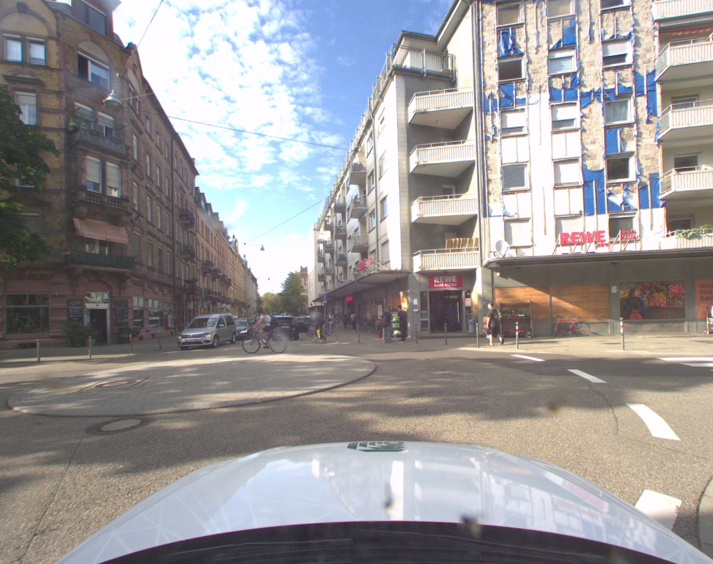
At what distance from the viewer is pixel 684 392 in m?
5.58

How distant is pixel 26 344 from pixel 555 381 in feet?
83.2

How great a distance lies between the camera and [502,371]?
7.87 m

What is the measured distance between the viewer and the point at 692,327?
49.6ft

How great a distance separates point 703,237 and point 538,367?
42.5 ft

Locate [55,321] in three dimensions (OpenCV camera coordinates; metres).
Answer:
(-16.54, 2.24, 19.90)

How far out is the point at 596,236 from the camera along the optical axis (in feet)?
47.8

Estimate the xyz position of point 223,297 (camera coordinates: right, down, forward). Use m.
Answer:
(-22.04, 2.75, 59.07)

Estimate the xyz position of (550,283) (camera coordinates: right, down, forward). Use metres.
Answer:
(9.47, 0.10, 16.57)

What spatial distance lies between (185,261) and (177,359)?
27.2 meters

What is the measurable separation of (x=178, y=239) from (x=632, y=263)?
3609 cm

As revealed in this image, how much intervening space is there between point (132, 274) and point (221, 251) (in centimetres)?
3975

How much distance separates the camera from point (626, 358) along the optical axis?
30.6 ft

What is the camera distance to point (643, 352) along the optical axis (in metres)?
10.3

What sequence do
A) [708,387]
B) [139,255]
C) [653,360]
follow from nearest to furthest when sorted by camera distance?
1. [708,387]
2. [653,360]
3. [139,255]

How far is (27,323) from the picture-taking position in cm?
1976

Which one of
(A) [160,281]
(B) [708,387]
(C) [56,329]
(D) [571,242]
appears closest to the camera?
(B) [708,387]

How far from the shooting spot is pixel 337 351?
13640 millimetres

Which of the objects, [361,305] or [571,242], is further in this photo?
[361,305]

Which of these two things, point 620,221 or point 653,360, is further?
point 620,221

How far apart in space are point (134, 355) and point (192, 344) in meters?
2.42

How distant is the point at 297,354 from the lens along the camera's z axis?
500 inches
